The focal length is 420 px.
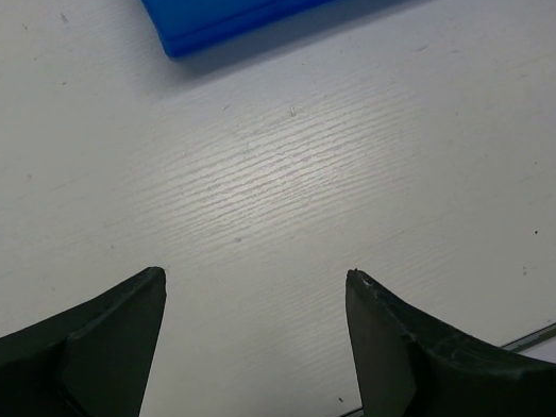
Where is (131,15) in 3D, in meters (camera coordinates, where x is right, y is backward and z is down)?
(-0.110, -0.315, -0.144)

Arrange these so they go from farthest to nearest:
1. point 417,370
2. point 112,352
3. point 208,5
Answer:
point 208,5, point 112,352, point 417,370

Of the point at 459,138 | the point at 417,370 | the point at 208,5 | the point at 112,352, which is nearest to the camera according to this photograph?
the point at 417,370

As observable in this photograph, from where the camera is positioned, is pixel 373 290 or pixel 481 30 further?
pixel 481 30

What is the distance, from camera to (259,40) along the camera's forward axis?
30.9 cm

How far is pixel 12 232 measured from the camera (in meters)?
0.289

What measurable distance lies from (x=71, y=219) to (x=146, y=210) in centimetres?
5.4

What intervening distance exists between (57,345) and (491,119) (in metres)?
0.303

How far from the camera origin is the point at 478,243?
0.281 metres

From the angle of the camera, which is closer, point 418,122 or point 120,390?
point 120,390

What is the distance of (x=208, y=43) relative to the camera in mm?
302

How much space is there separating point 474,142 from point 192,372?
0.814ft

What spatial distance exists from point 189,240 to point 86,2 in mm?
199

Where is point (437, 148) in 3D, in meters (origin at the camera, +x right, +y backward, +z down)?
(0.110, -0.292, -0.041)

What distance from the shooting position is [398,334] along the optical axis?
0.087 metres

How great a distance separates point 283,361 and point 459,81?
9.03 inches

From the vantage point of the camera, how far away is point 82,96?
30.5 centimetres

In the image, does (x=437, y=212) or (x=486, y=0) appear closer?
(x=437, y=212)

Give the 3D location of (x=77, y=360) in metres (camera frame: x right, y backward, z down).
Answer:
(-0.041, -0.082, 0.031)

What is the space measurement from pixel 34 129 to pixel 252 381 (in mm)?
238

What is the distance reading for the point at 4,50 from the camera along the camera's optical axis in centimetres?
31.3

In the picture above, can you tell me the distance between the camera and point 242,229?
28.6cm

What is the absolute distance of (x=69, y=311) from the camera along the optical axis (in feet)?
0.327
